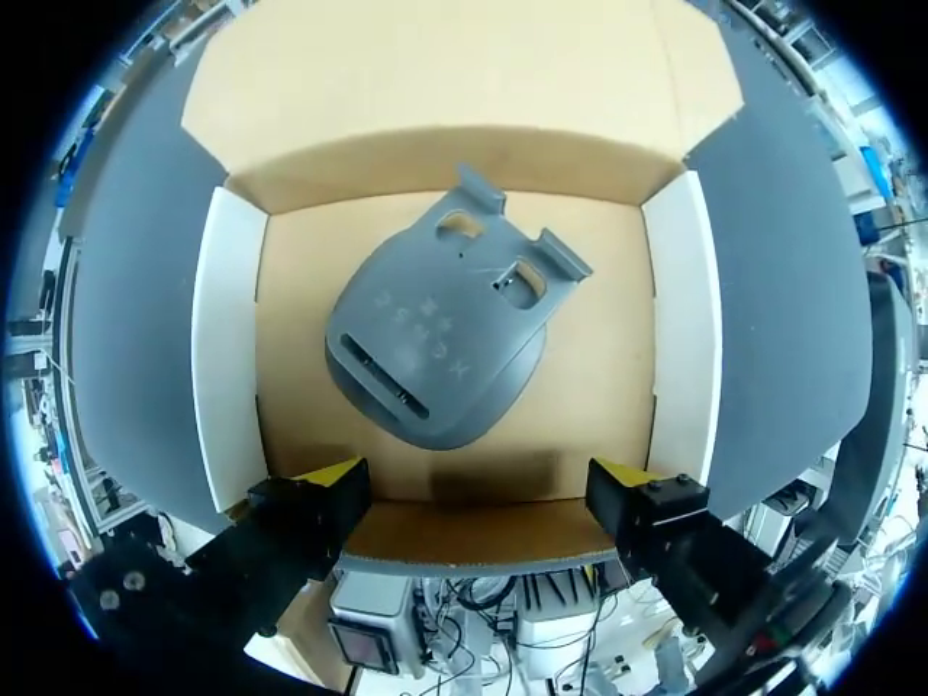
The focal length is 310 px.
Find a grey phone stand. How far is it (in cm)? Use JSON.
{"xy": [437, 350], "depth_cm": 10.4}
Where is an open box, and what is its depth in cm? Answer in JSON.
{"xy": [234, 364], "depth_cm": 10.7}
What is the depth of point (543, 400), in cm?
12.6
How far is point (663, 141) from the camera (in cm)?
8.1
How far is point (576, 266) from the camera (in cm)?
10.0
